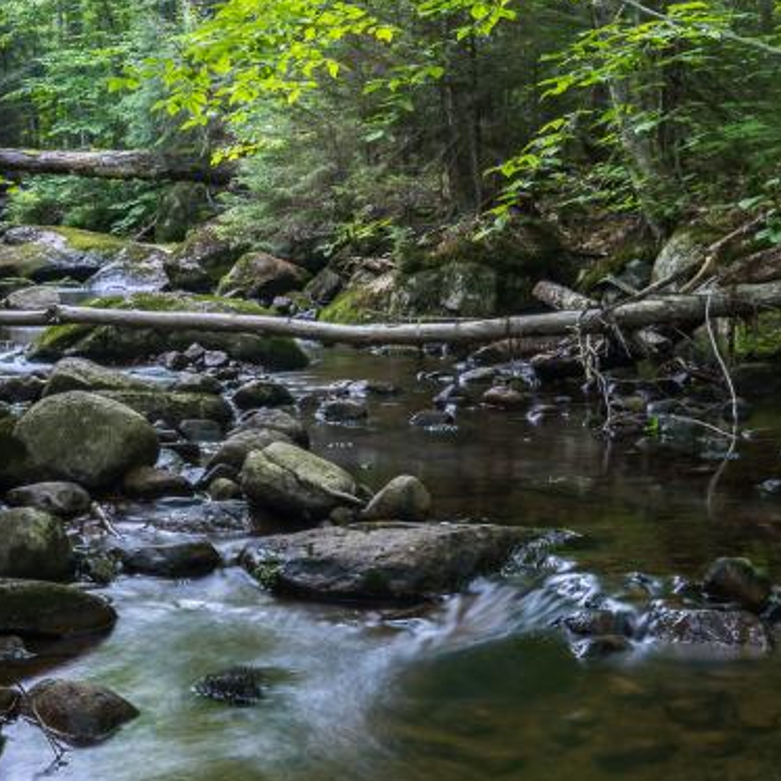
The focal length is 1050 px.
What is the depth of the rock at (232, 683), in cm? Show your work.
Endpoints: (194, 687), (263, 687)
Physical span ≈ 34.6 cm
Apparent span = 263 − 194 = 69 px
Distance from the camera = focal length × physical span / apparent span = 1050 × 34.6 / 69 = 526.5 cm
